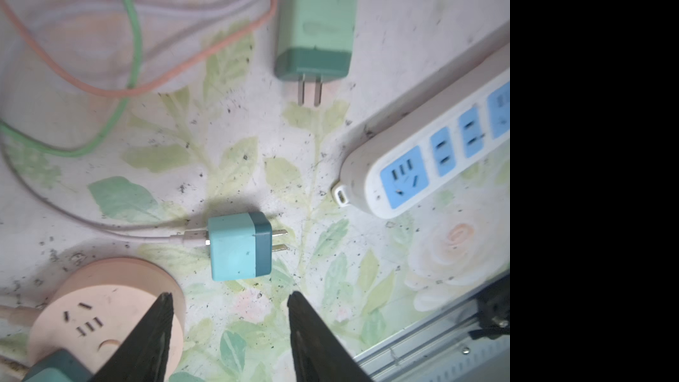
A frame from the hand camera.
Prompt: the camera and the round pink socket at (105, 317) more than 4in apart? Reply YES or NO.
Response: YES

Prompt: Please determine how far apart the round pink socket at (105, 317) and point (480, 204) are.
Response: 13.6in

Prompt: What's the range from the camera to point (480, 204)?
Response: 9.5in

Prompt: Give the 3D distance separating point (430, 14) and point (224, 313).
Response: 10.9in

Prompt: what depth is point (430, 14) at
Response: 6.7in

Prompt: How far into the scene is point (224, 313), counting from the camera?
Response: 7.7in

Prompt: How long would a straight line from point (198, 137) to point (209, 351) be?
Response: 7.3in

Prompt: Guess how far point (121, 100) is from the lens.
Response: 5.1in

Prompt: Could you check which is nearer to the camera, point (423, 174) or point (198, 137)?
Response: point (198, 137)

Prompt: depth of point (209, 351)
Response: 8.0in

